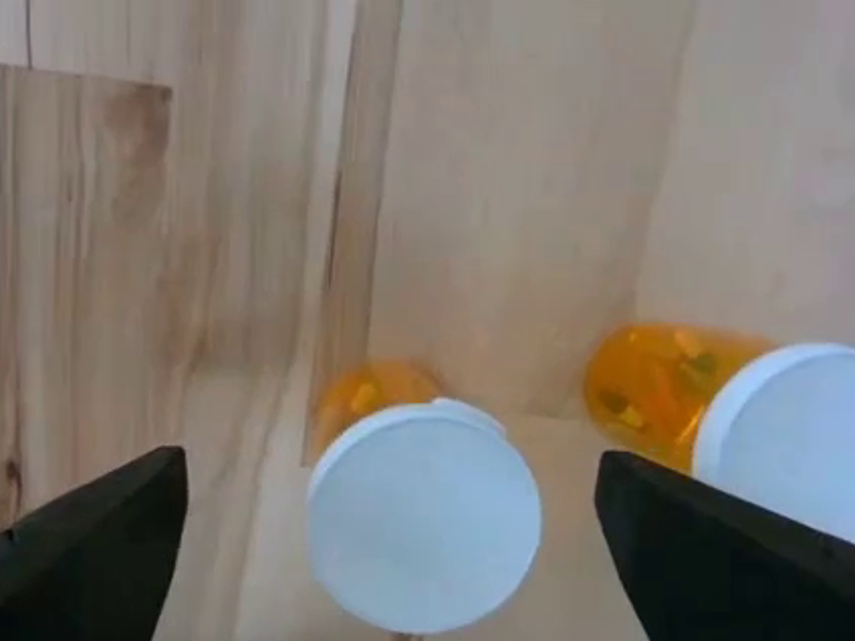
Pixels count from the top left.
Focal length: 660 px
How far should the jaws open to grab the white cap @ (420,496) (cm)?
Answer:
4.2 centimeters
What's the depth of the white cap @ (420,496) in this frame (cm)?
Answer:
11.7 centimeters
